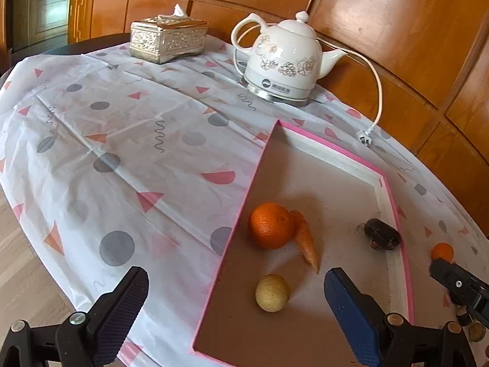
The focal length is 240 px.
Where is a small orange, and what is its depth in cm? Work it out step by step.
Pixel: (270, 221)
Endpoints: (271, 202), (271, 248)
Size in pixels = 248 − 202 = 46 px
True size ≈ 3.7 cm
Depth = focal length × true size / size in pixels = 240 × 3.7 / 46 = 19.3 cm
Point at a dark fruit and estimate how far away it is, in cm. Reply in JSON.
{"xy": [384, 237], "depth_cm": 21.6}
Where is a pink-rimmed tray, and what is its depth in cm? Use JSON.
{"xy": [298, 344], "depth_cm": 15.2}
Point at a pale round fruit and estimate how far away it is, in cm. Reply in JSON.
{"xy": [272, 292], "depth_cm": 15.3}
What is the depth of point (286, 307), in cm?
17.1
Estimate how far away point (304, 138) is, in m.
0.32
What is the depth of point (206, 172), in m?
0.25
